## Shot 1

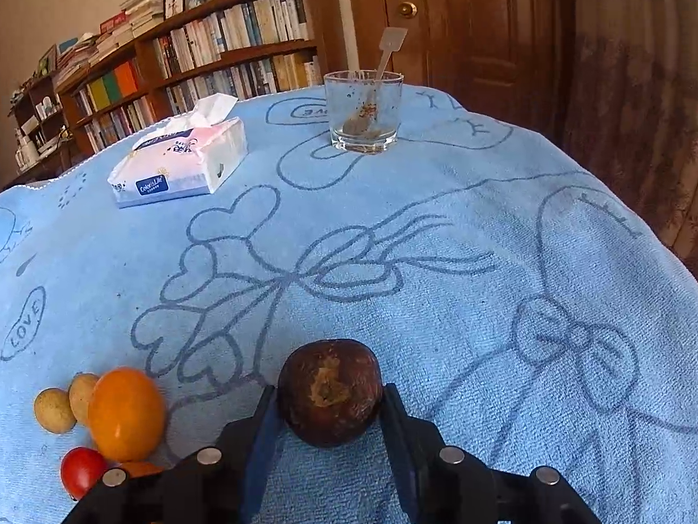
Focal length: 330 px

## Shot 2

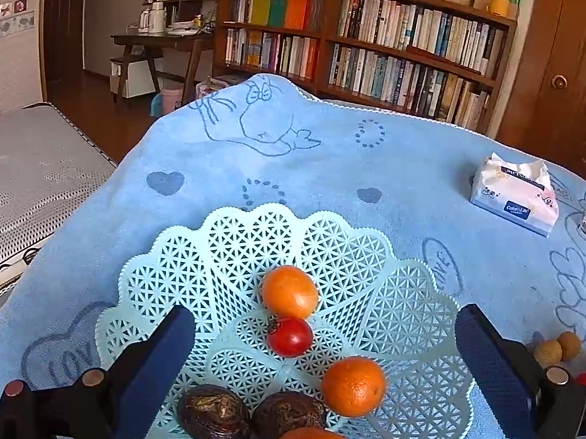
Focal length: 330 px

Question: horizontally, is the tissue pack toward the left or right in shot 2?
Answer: right

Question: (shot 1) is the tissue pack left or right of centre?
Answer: left

